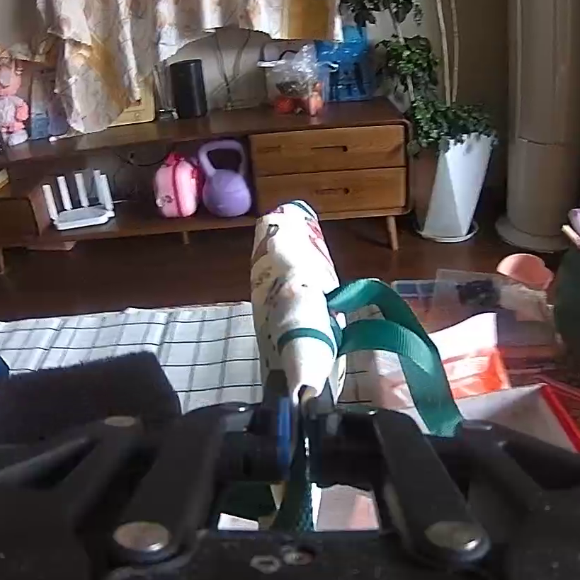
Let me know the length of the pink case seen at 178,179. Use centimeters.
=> Roughly 21.2 centimeters.
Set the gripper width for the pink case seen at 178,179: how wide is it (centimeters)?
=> It's about 15.0 centimeters across.
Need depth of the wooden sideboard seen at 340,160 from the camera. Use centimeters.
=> Roughly 163.8 centimeters.
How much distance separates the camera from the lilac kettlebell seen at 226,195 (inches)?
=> The camera is 66.9 inches from the lilac kettlebell seen at 226,195.
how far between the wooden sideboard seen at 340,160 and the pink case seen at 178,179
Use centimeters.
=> My estimate is 53.0 centimeters.
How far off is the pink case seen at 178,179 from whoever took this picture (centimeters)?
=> 169.3 centimeters from the camera.
